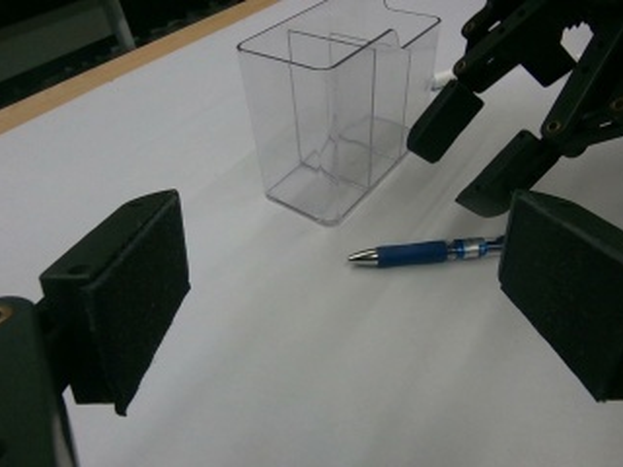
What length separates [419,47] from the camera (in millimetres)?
256

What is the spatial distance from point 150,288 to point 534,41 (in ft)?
0.661

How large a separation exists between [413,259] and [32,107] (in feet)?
1.434

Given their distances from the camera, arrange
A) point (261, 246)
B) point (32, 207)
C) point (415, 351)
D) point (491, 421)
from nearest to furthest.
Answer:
point (491, 421) → point (415, 351) → point (261, 246) → point (32, 207)

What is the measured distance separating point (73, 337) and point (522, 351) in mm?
191

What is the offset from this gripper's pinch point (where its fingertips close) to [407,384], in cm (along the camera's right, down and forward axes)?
(3.2, 6.1, 7.7)

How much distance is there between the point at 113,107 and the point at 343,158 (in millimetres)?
268

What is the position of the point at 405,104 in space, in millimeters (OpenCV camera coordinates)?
(61, -84, 273)

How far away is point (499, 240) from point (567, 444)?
0.106m

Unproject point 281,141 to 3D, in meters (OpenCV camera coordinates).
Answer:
(-0.017, -0.053, 0.243)

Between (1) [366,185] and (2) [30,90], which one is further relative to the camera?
(2) [30,90]

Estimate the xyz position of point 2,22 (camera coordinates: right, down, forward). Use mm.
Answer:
(-1066, -730, 1447)

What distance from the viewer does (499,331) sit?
0.204 meters

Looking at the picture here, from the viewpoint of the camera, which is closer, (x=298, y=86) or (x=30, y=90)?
(x=298, y=86)

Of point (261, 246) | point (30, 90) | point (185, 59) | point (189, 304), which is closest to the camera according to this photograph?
point (189, 304)

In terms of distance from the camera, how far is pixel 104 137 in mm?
358

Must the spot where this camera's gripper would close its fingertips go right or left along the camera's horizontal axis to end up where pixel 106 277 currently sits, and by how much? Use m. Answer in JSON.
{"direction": "left", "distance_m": 0.047}

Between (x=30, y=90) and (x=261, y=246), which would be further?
(x=30, y=90)

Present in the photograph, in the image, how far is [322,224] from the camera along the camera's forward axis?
0.265 m

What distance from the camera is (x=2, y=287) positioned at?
0.247 metres

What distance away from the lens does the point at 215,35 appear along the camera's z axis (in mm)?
509

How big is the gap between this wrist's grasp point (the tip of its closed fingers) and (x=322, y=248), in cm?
13.9

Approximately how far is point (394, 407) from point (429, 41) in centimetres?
21.7

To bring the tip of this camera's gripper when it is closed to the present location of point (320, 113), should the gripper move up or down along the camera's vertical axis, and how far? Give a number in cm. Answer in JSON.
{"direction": "up", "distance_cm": 6.7}

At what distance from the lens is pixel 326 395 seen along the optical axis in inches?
7.39

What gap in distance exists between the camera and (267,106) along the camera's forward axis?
9.11 inches

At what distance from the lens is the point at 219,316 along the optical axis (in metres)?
0.222
